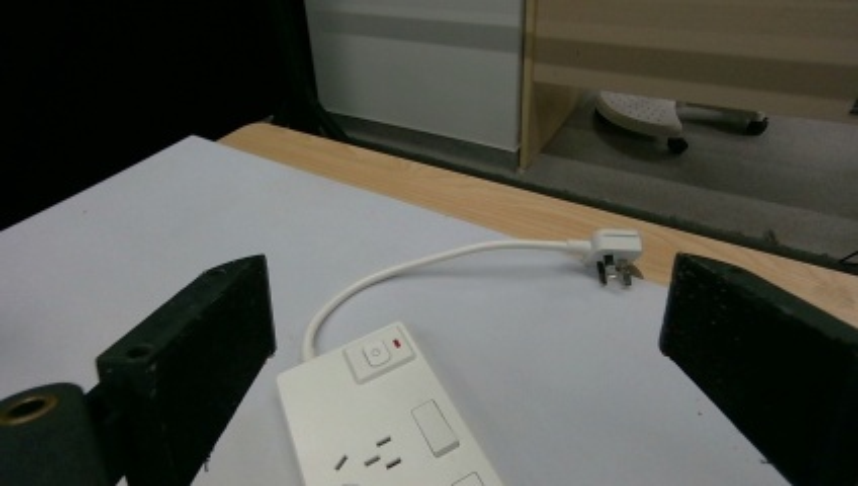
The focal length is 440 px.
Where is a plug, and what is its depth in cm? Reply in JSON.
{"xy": [616, 244], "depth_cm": 31.4}
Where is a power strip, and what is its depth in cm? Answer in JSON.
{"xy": [379, 430], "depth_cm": 23.1}
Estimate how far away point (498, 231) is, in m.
0.380
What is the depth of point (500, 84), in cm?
144.8
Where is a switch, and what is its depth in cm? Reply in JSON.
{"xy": [442, 440], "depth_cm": 22.2}
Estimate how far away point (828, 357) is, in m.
0.062
